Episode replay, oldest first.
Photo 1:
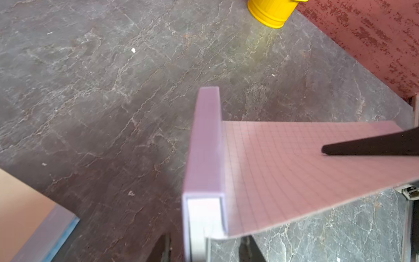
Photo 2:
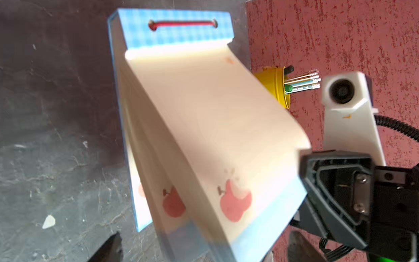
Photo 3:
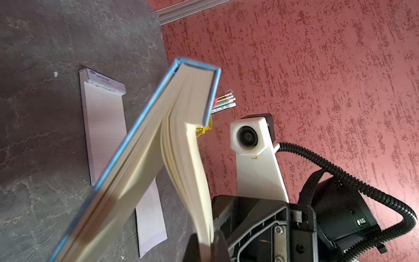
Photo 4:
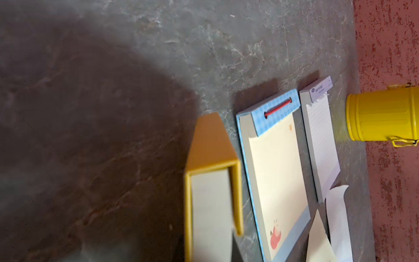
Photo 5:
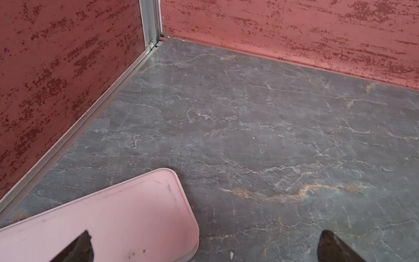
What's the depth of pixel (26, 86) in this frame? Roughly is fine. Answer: around 29 cm
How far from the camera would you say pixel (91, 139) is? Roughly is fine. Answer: around 31 cm
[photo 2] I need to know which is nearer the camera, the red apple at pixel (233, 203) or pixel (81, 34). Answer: the red apple at pixel (233, 203)
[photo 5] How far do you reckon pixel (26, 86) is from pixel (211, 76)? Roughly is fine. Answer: around 28 cm
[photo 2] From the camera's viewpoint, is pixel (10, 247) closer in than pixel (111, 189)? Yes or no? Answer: yes
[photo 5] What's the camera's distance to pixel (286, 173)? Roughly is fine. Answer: around 30 cm
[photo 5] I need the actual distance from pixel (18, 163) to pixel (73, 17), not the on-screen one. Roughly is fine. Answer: around 21 cm
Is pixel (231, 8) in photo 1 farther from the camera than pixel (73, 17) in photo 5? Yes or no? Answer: yes
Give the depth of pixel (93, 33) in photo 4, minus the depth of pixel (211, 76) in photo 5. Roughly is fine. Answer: -32 cm
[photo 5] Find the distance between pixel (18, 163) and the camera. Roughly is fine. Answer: around 31 cm
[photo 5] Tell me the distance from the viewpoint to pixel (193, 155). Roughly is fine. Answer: around 31 cm
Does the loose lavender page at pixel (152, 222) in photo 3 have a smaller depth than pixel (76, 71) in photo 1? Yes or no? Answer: no
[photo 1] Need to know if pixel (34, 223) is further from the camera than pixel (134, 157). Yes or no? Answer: no
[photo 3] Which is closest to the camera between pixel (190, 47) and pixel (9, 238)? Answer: pixel (9, 238)
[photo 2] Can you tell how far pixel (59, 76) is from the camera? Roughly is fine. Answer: around 18 cm
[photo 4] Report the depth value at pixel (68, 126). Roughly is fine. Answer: around 10 cm
